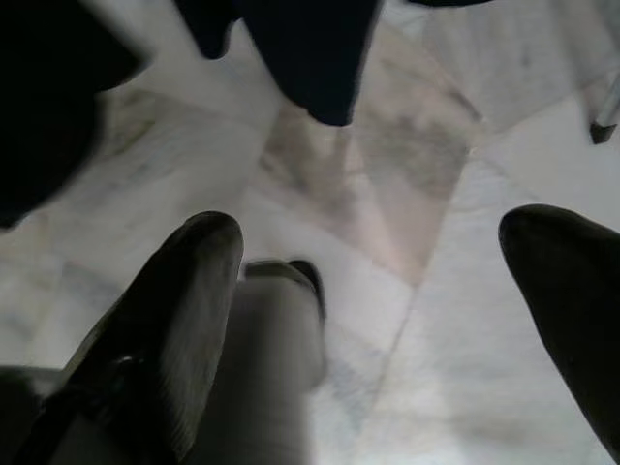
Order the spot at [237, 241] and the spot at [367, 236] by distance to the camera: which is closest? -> The spot at [237, 241].
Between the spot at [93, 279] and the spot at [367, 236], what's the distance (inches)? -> Roughly 17.2 inches.
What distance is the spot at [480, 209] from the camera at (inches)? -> Roughly 23.4 inches.
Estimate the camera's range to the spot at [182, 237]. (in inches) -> Roughly 3.2 inches.
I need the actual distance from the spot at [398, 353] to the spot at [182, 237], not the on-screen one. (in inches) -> Roughly 22.2 inches.
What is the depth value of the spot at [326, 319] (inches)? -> Roughly 23.2 inches.
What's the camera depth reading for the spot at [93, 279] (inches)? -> Roughly 23.9 inches.
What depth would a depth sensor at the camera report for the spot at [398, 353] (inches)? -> Roughly 23.1 inches.
